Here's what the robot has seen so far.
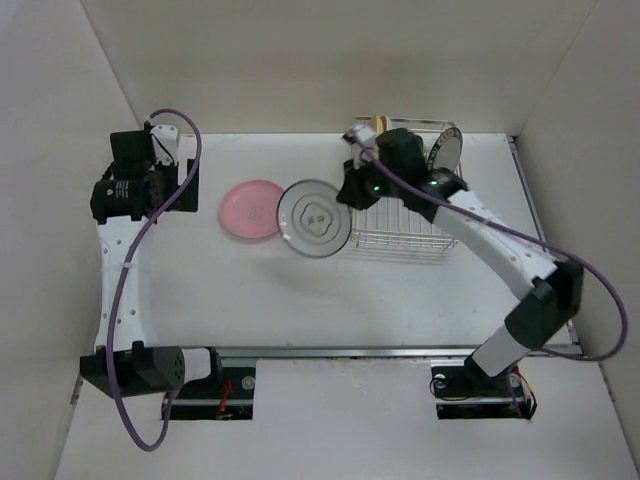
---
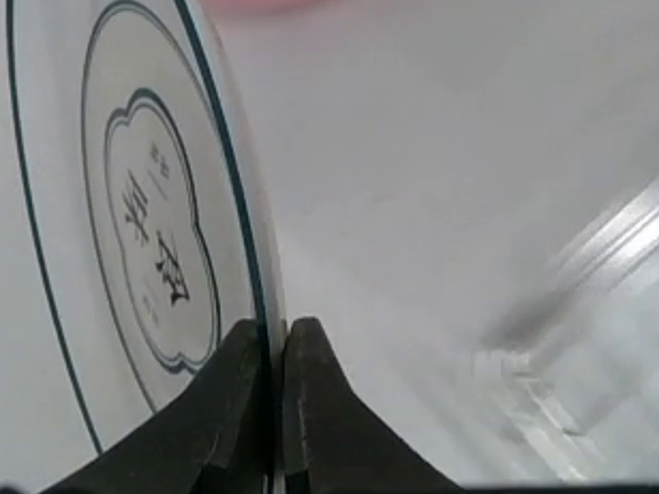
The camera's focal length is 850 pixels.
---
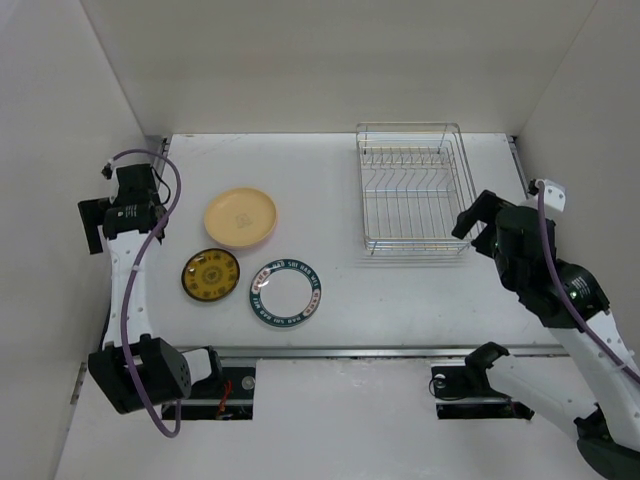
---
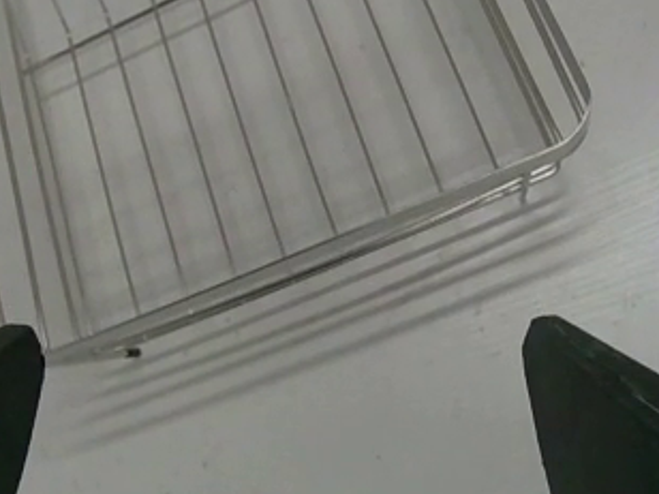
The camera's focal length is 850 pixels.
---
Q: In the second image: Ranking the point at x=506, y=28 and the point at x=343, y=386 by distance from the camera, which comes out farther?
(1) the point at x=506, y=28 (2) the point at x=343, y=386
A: 1
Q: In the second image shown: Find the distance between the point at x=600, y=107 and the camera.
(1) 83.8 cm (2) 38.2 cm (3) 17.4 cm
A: 2
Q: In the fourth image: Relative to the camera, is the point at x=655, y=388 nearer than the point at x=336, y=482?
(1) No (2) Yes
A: 2
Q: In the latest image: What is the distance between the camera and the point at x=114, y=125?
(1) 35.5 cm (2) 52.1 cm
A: 2
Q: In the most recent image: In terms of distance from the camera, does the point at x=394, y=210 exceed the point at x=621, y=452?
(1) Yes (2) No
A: 1
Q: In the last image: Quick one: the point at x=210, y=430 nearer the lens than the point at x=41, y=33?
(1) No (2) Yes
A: 2
